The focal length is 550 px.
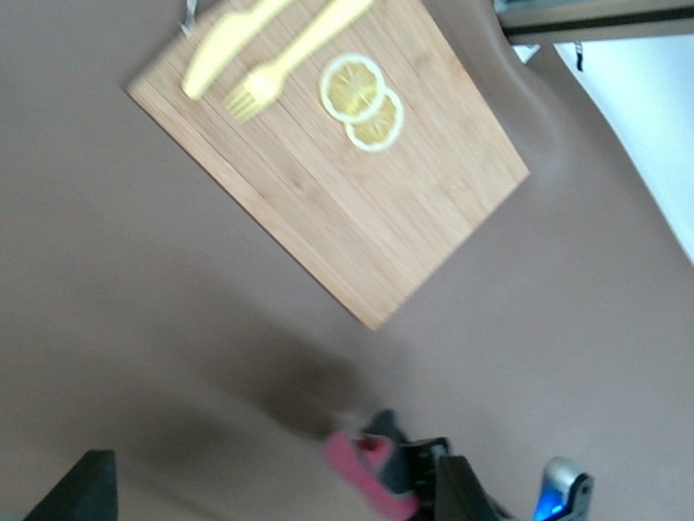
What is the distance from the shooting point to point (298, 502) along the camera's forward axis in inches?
24.79

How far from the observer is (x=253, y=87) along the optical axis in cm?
45.5

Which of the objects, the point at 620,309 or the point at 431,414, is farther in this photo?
the point at 620,309

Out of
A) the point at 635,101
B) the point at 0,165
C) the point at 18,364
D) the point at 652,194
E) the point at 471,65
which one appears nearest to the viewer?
the point at 0,165

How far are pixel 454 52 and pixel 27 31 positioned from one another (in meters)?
0.370

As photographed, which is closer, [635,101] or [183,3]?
[183,3]

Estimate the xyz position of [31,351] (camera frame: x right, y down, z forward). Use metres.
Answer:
(-0.281, 0.081, 0.463)

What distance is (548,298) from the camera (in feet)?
2.250

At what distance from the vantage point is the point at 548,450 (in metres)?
0.774

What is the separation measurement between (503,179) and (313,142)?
22.2 cm

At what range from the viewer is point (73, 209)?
1.456 feet

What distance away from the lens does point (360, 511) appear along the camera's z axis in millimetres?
673

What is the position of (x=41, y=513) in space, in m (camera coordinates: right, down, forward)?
(-0.067, 0.055, 0.112)

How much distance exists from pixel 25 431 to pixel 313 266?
0.313 metres

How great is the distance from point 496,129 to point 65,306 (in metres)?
0.453

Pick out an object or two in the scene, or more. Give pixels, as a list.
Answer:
- cloth (358, 472)

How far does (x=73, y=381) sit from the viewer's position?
0.485 metres

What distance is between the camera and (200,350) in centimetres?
52.6
